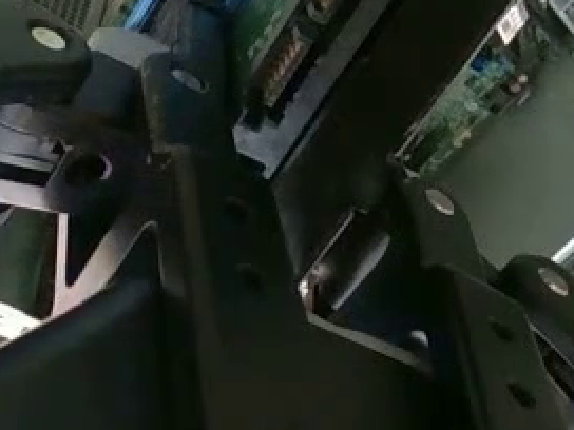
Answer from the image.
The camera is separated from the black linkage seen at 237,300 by 8 cm.
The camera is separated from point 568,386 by 11 cm.
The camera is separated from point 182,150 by 10 cm.
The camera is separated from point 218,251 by 8 cm.
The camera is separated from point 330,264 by 14 cm.
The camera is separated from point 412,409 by 9 cm.
